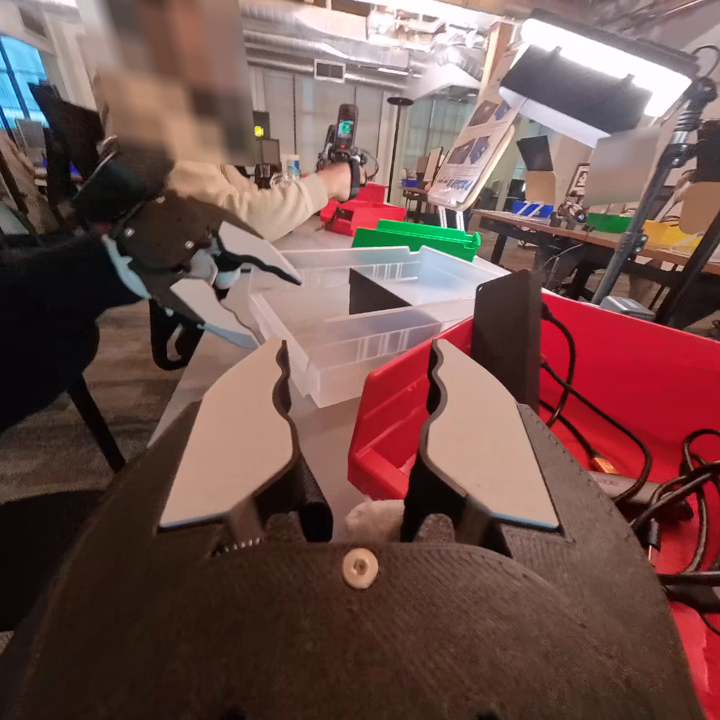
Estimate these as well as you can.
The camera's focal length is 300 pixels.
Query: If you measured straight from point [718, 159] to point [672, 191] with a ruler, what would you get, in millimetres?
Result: 1506
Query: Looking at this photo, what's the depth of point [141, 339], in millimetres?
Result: 1731
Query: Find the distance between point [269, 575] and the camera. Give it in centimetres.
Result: 4.9
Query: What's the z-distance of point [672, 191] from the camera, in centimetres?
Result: 234.5
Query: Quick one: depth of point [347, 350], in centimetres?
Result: 26.3
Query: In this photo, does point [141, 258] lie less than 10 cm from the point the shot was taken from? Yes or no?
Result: No
